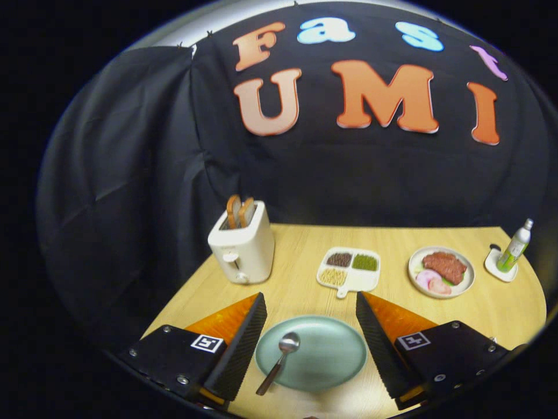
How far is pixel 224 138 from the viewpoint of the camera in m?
0.833

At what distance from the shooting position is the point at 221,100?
2.363 feet

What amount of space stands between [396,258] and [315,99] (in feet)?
2.214

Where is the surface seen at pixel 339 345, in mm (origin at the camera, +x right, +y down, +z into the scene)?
(100, 299, 259)

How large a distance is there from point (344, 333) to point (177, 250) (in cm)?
88.6

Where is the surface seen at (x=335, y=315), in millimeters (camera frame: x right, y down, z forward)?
(114, 270, 347)

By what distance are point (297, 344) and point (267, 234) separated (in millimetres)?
361

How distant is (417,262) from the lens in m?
0.410

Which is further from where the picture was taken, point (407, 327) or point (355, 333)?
point (355, 333)

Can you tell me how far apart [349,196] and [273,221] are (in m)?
0.402

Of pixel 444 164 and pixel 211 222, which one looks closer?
pixel 444 164

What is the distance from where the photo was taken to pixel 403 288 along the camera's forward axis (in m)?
0.358

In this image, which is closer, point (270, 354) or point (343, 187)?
point (270, 354)

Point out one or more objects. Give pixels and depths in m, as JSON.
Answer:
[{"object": "table", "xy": [295, 244], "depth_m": 0.658}]

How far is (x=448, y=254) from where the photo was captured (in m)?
0.372

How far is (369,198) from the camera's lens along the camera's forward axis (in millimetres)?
674

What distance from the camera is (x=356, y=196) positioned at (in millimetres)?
697

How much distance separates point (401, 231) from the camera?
1.968ft
